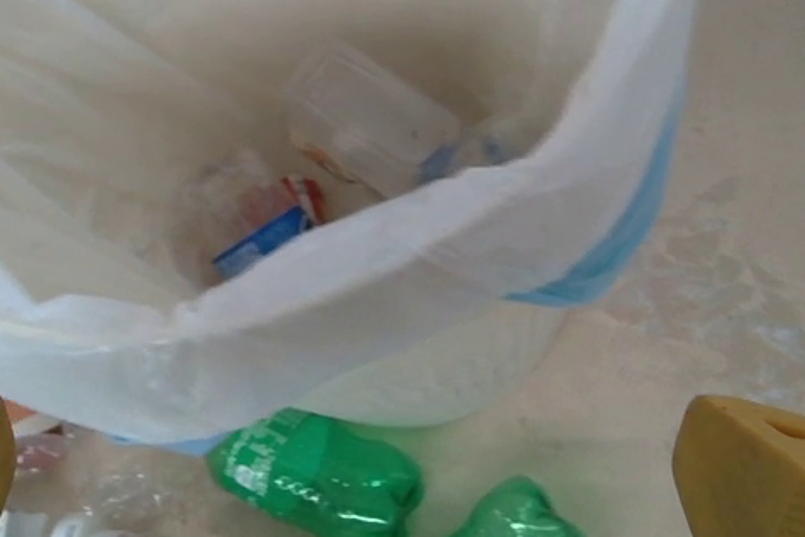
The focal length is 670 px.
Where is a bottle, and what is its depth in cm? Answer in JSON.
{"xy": [348, 487], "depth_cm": 34.5}
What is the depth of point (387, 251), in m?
0.13
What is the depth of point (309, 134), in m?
0.38
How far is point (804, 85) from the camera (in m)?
0.42
